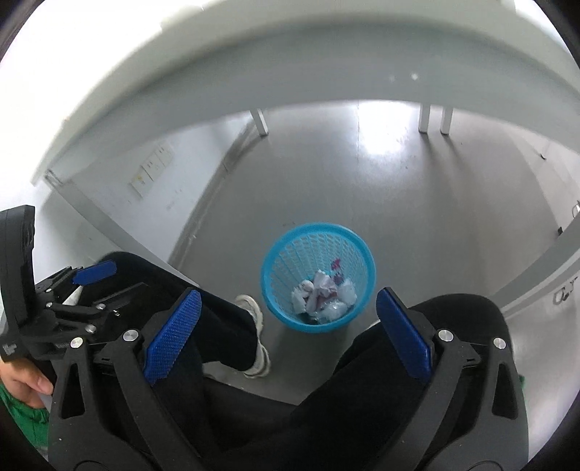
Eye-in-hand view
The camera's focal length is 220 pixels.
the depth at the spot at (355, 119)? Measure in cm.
124.1 cm.
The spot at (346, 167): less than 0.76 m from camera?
No.
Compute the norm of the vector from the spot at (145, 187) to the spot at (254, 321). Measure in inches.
24.2 in.
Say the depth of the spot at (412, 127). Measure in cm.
108.3 cm.
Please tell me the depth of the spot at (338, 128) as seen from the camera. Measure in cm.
121.5 cm.
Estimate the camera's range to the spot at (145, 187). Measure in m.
0.702 m.
